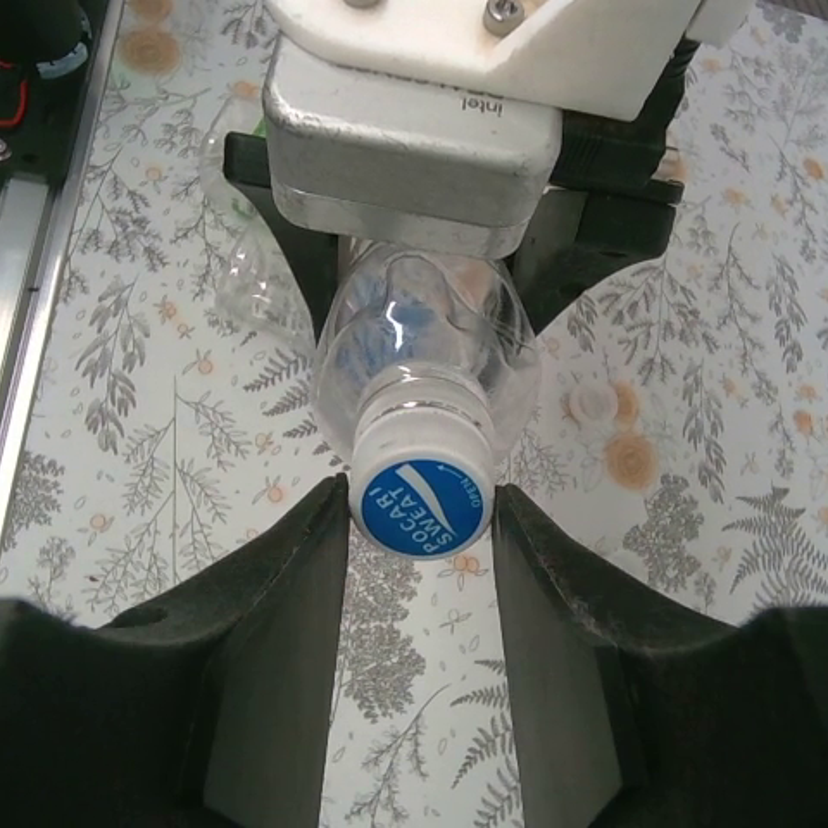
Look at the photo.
Quick one: depth of the bottle cap at pixel (421, 489)? -> 5.3 inches
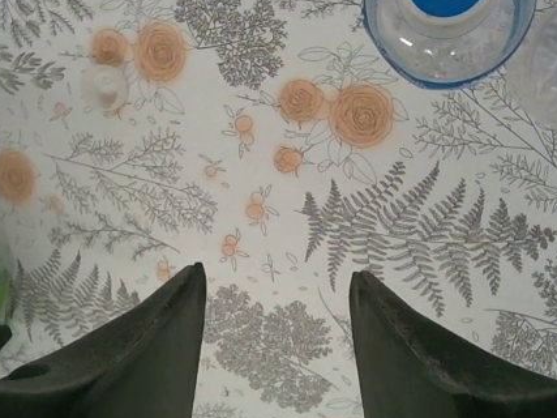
Quick one: depth of the loose cap at pixel (106, 88)? -> 14.8 inches
